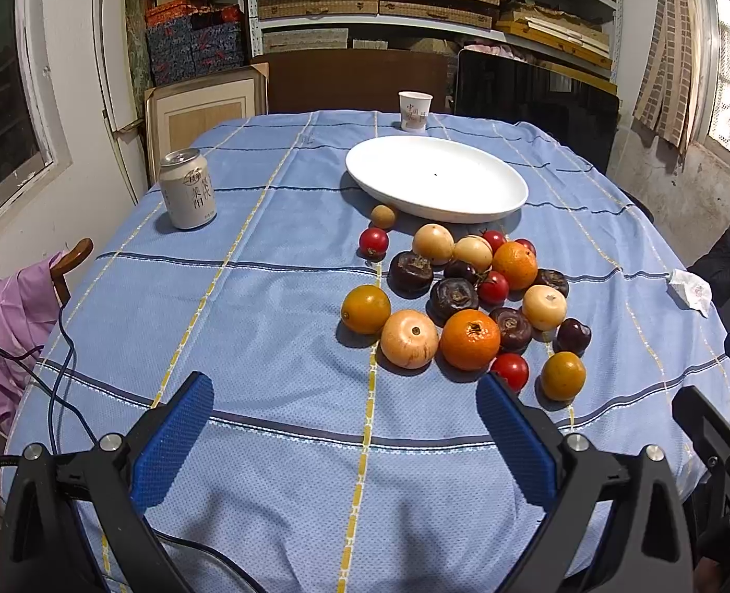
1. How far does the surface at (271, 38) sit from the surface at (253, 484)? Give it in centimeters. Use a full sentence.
The distance from the surface at (253, 484) to the surface at (271, 38) is 161.7 centimeters.
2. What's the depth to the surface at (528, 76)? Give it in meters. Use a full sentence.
The estimated depth of the surface at (528, 76) from the camera is 1.084 meters.
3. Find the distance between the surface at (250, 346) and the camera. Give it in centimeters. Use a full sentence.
Measured from the camera, the surface at (250, 346) is 23.9 centimeters away.
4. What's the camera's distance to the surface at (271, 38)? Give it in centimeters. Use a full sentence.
The surface at (271, 38) is at a depth of 106.8 centimeters.
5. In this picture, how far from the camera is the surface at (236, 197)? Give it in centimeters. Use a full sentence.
The surface at (236, 197) lies at roughly 40.3 centimeters from the camera.
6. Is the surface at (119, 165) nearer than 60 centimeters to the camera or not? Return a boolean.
false
